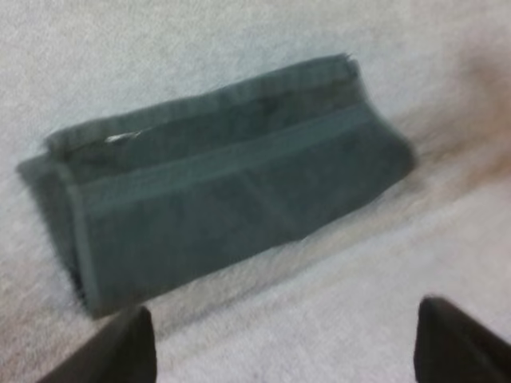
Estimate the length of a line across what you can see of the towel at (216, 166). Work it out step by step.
Physical span: about 13.5 cm
Edges: (189, 97), (252, 254)
Span in pixels = sqrt((252 - 189)^2 + (254 - 97)^2) = 169 px
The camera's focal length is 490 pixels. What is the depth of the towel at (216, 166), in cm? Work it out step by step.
Depth = focal length * physical span / span in pixels = 490 * 13.5 / 169 = 39.1 cm
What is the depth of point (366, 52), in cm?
47.8
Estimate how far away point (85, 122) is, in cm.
35.3
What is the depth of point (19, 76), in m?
0.342
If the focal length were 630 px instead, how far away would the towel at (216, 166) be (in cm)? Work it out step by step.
Depth = focal length * physical span / span in pixels = 630 * 13.5 / 169 = 50.3 cm
